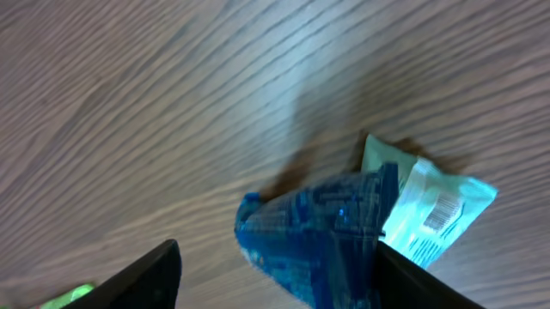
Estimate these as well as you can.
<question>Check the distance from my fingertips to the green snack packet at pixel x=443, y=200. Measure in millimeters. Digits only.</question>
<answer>142</answer>
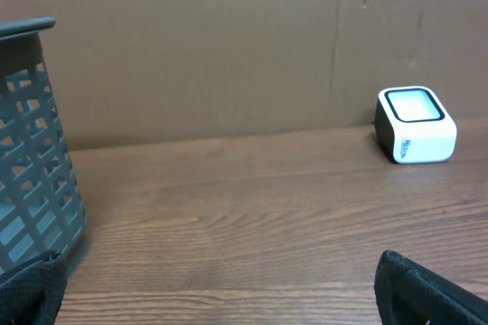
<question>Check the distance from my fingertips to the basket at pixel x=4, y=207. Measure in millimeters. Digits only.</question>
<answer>255</answer>
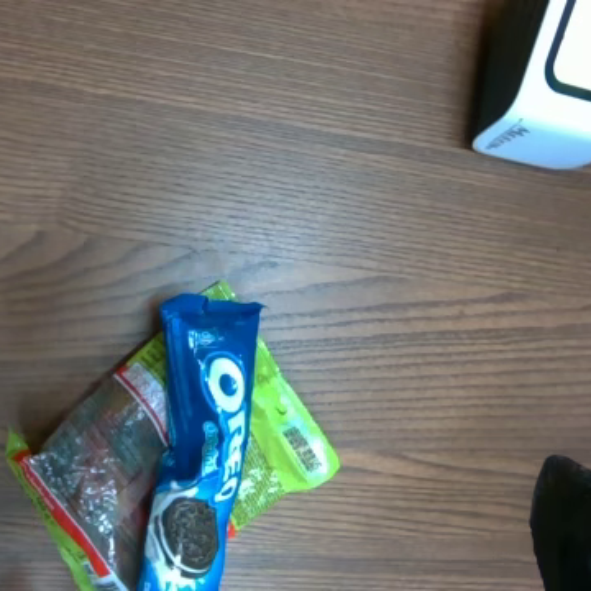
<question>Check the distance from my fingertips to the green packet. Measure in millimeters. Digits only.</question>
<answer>226</answer>
